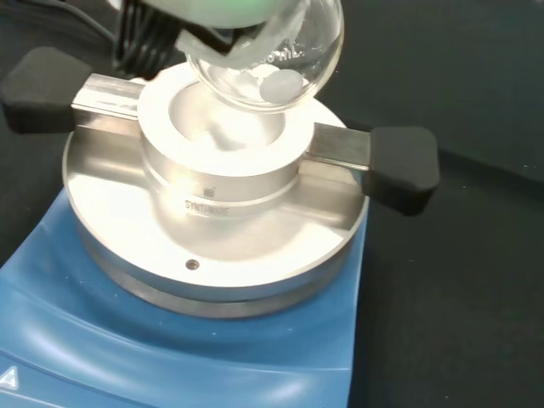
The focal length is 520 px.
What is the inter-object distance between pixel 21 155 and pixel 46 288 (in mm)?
154

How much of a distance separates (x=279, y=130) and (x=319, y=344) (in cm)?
9.8

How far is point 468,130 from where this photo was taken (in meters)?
0.445

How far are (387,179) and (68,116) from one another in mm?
142

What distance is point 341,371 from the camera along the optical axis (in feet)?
0.730

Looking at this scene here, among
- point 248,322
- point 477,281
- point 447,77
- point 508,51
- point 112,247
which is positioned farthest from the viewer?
point 508,51

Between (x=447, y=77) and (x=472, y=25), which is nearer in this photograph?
(x=447, y=77)

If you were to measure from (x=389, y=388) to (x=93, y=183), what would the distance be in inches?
7.42

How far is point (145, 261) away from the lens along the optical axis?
208 millimetres

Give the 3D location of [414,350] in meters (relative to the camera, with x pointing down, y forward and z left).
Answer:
(0.085, 0.303, -0.081)

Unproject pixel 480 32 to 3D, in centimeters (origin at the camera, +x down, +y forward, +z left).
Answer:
(-18.3, 55.6, -21.9)

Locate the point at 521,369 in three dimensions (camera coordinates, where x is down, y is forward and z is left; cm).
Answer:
(9.7, 30.7, -14.5)

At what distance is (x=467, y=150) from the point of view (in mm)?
427

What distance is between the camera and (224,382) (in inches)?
8.31

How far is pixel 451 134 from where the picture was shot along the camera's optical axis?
1.435 feet

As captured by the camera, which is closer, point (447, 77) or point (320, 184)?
point (320, 184)

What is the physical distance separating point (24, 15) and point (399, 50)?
340 mm

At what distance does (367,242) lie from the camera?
348mm

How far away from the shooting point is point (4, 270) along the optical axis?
228mm

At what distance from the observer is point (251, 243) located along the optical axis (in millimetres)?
221

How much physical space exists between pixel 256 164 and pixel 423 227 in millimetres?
191

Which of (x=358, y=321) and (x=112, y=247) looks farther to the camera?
(x=358, y=321)

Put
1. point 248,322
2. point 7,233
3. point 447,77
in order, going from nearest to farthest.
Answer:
point 248,322 → point 7,233 → point 447,77
